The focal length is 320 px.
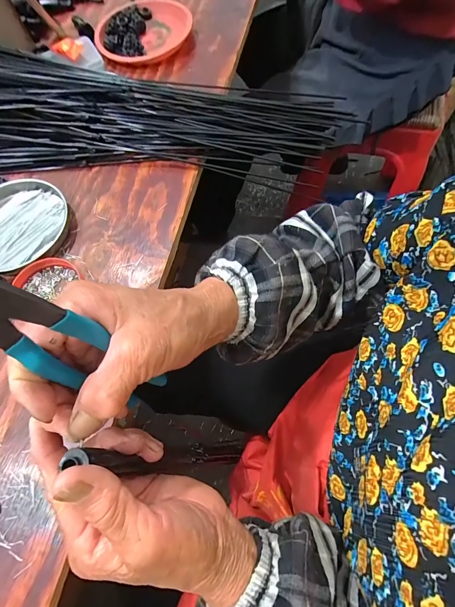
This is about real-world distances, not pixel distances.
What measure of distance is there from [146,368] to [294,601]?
16.3 cm

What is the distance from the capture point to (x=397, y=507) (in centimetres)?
18.6

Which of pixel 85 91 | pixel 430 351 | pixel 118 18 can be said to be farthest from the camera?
pixel 118 18

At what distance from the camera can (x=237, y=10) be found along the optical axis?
21.50 inches

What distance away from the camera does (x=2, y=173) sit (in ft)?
1.415

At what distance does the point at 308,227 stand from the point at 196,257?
1.039 m

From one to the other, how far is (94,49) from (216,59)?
18.9 cm

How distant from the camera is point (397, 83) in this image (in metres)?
0.668

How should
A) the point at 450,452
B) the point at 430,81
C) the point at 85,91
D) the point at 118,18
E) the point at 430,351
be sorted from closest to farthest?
1. the point at 450,452
2. the point at 430,351
3. the point at 85,91
4. the point at 118,18
5. the point at 430,81

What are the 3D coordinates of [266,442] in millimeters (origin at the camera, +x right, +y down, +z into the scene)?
(65, 233, 520)

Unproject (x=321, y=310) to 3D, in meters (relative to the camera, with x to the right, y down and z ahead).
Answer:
(0.092, 0.008, 0.314)

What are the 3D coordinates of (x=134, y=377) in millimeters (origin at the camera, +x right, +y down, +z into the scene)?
(-49, 39, 162)

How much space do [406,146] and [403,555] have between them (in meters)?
0.934

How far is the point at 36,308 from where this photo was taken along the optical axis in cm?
13.8

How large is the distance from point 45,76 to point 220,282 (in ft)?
1.387

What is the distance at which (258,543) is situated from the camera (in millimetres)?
208

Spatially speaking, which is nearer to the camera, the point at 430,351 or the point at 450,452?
the point at 450,452

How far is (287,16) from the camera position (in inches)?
32.07

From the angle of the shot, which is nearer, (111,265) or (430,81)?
(111,265)

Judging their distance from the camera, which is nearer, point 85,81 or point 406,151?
point 85,81

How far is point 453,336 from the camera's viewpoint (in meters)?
0.190

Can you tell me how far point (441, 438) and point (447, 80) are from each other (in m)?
0.779

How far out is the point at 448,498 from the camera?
16.5 centimetres
